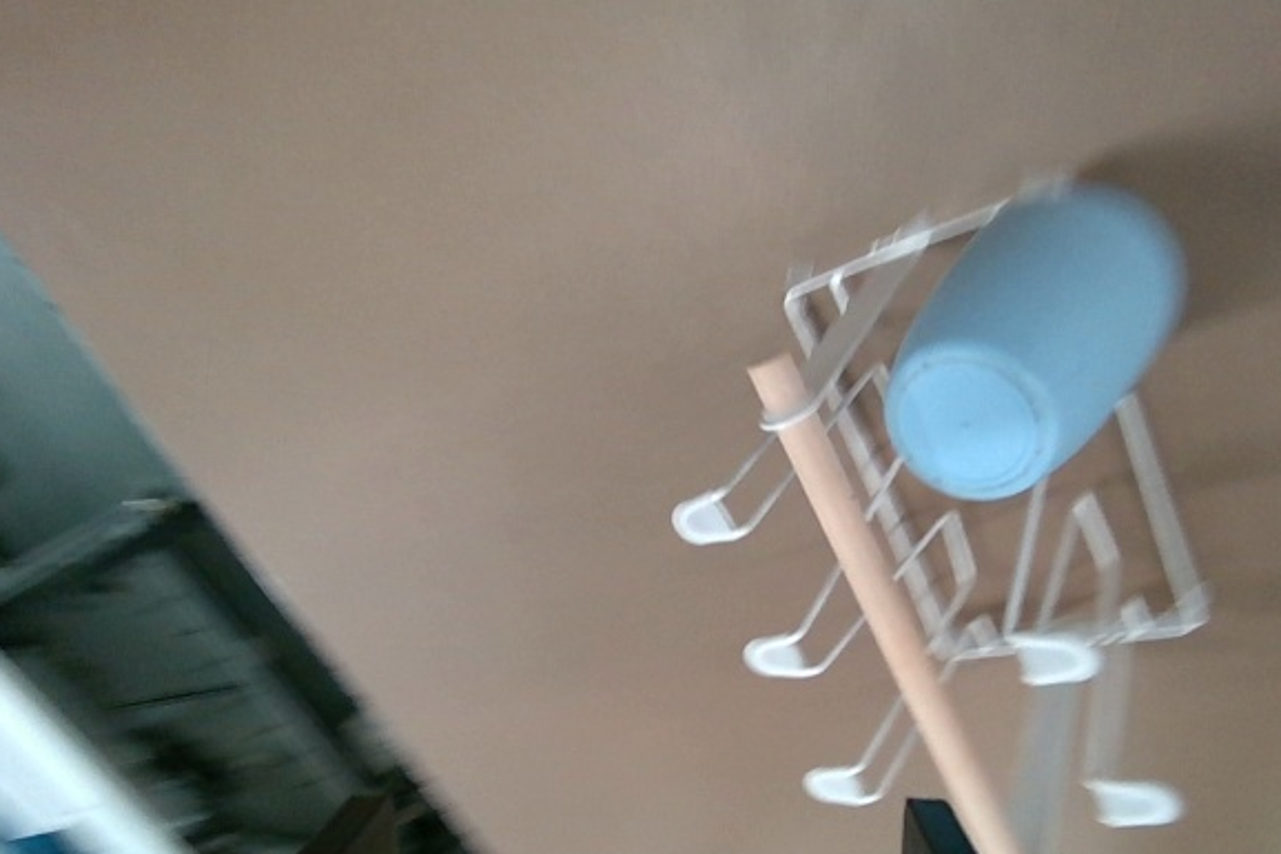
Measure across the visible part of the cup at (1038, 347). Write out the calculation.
Actual size ≈ 6.7 cm
Edge pixels: (946, 275), (1116, 407)
Size in pixels = sqrt((1116 - 946)^2 + (407 - 275)^2) = 215 px
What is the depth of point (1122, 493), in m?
0.405
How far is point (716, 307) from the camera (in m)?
0.443
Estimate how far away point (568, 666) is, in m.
0.673
